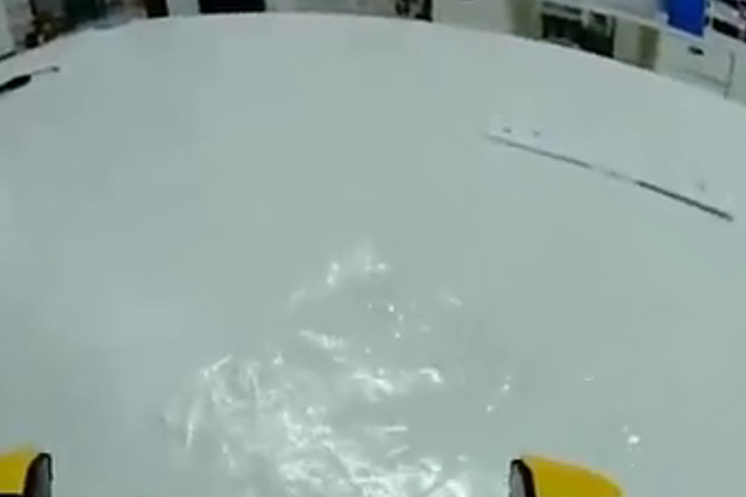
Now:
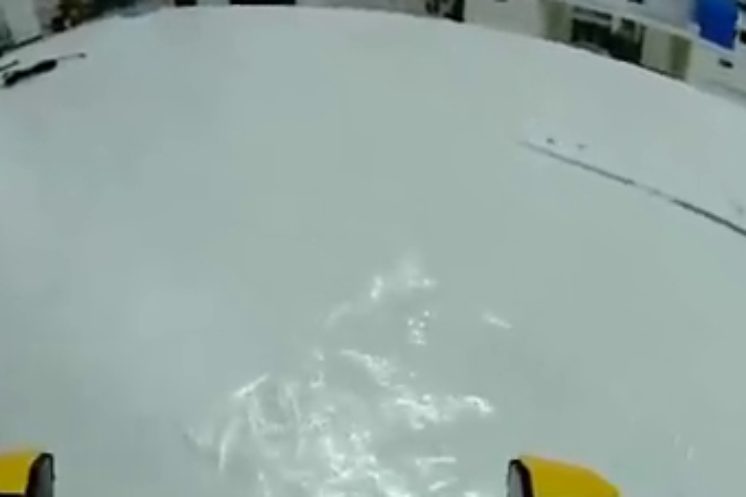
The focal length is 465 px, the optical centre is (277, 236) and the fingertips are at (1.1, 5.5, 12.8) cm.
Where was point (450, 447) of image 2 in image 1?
[403, 417]
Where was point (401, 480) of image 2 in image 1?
[357, 448]
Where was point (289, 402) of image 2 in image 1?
[250, 380]
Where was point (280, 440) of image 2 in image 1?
[242, 416]
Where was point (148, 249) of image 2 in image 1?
[121, 249]
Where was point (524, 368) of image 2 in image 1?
[479, 344]
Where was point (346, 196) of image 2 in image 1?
[310, 192]
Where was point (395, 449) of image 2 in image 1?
[350, 420]
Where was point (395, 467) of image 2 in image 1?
[351, 436]
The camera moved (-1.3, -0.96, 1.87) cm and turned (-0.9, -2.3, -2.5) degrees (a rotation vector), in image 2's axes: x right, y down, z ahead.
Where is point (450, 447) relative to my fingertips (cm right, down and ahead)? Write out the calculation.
In image 1: (403, 417)
Lens distortion: too large to triangulate
Depth by eye ≈ 18.6 cm
Right of the camera ≈ 7.9 cm
Down from the camera ≈ 9.7 cm
Offset = (right, down, depth) − fingertips = (7.9, 9.7, 18.6) − (1.1, 5.5, 12.8) = (6.8, 4.2, 5.8) cm
If I closed now, would that point be between the fingertips? no
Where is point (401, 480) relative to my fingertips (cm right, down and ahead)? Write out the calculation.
In image 1: (357, 448)
Lens distortion: too large to triangulate
Depth by eye ≈ 17.7 cm
Right of the camera ≈ 5.4 cm
Down from the camera ≈ 10.6 cm
Offset = (right, down, depth) − fingertips = (5.4, 10.6, 17.7) − (1.1, 5.5, 12.8) = (4.3, 5.1, 4.9) cm
If I closed now, would that point be between the fingertips? no
